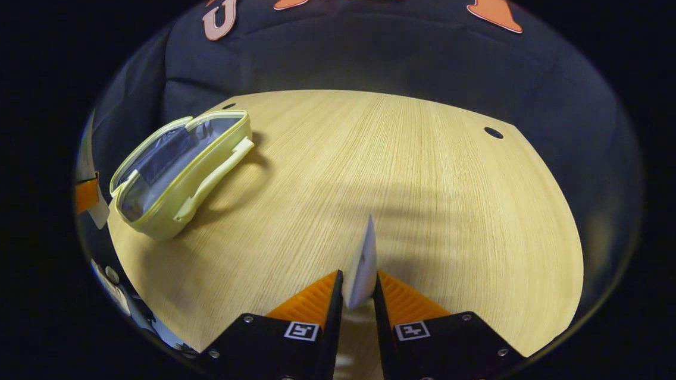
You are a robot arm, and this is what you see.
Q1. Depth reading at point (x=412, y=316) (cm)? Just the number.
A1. 7.3

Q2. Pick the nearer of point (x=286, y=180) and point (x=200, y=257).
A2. point (x=200, y=257)

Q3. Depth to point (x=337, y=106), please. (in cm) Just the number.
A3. 43.4

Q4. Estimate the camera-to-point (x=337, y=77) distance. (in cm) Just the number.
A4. 49.7

